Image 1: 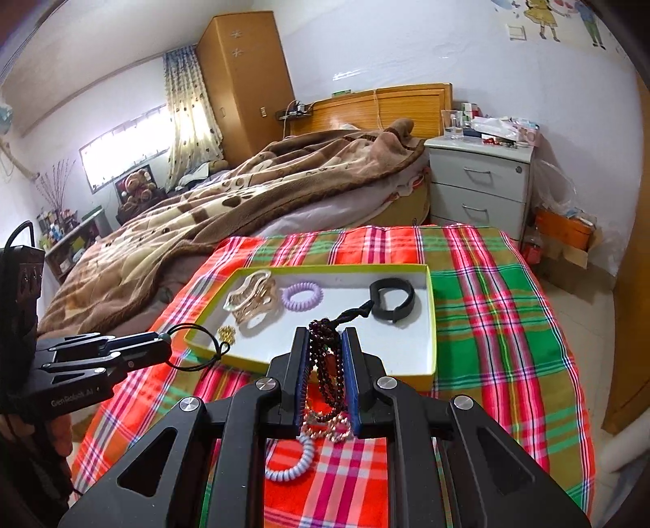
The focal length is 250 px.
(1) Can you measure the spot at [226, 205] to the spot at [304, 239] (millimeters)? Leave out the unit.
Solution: 572
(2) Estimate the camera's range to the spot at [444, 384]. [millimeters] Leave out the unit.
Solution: 194
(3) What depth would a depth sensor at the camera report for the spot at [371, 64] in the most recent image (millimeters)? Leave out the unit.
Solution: 1172
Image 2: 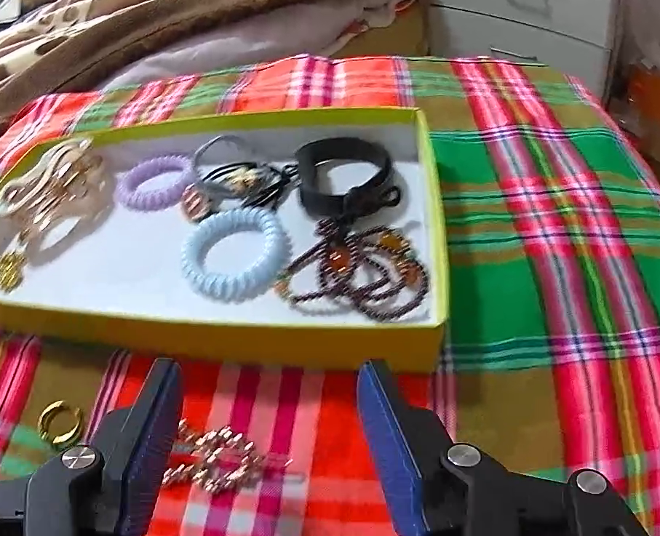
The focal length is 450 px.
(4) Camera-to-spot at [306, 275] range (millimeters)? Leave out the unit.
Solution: 207
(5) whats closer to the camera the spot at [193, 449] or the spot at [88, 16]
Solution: spot at [193, 449]
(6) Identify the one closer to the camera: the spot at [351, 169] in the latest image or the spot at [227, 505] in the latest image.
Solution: spot at [227, 505] in the latest image
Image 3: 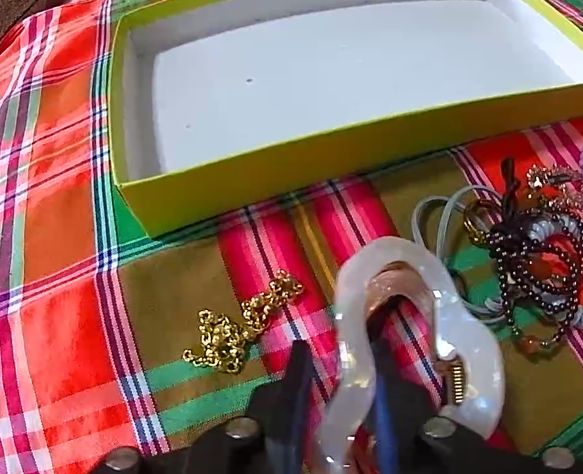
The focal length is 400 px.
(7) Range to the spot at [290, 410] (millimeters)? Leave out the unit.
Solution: 86
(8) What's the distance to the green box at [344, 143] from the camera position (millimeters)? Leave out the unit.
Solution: 143
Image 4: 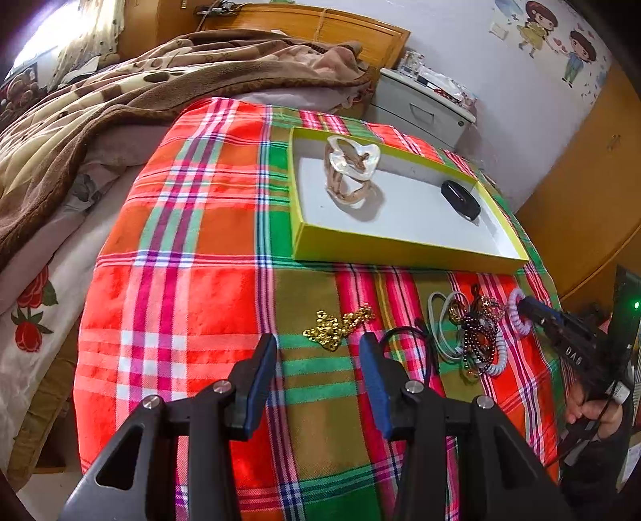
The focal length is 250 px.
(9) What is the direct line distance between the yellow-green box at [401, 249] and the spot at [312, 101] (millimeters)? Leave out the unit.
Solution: 569
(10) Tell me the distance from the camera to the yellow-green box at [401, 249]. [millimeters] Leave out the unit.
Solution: 165
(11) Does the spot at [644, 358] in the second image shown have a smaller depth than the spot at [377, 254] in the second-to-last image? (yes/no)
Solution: No.
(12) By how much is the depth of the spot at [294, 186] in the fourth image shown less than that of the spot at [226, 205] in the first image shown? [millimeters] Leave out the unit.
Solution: 726
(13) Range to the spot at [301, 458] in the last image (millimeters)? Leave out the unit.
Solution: 100
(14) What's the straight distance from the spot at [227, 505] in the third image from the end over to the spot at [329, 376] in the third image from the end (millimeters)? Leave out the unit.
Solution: 63
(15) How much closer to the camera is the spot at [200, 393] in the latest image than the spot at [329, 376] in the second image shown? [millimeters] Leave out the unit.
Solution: 102
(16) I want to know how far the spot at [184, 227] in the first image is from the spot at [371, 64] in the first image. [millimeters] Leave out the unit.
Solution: 1472
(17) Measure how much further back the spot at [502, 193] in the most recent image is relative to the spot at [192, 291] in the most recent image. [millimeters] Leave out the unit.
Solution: 958
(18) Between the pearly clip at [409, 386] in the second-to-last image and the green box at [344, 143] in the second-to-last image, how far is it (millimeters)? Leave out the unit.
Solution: 90
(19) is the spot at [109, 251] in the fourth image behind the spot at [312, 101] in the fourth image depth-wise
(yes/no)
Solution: No.
